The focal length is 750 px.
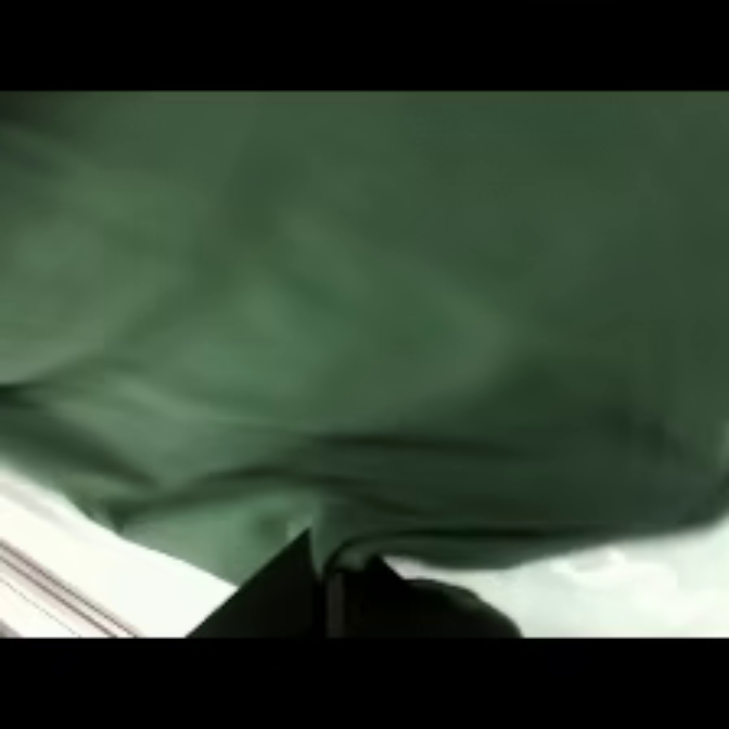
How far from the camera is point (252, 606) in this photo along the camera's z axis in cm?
14.2

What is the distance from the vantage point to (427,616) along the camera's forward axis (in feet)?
0.456

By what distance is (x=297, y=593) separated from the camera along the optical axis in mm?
149

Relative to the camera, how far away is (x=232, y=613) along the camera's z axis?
0.458 feet

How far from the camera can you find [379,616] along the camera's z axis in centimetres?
13.8
